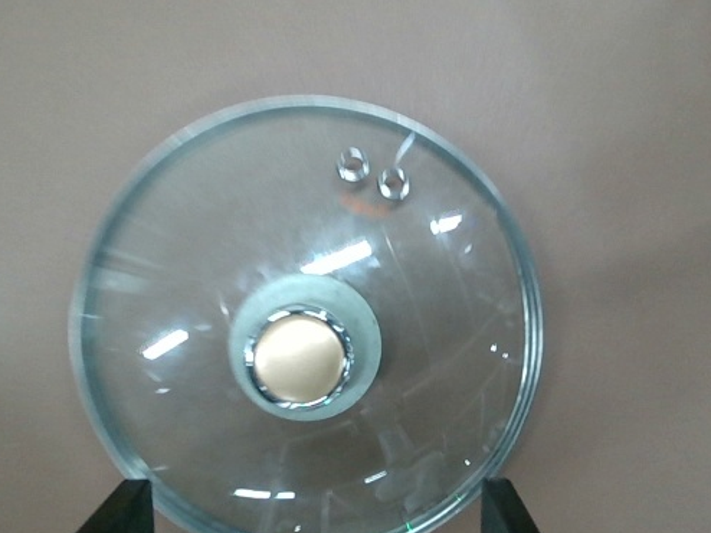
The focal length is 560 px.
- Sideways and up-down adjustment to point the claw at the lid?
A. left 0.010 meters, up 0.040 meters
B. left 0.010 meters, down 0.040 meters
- A. left 0.010 meters, up 0.040 meters
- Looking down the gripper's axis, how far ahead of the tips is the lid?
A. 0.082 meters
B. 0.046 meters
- A. 0.082 meters
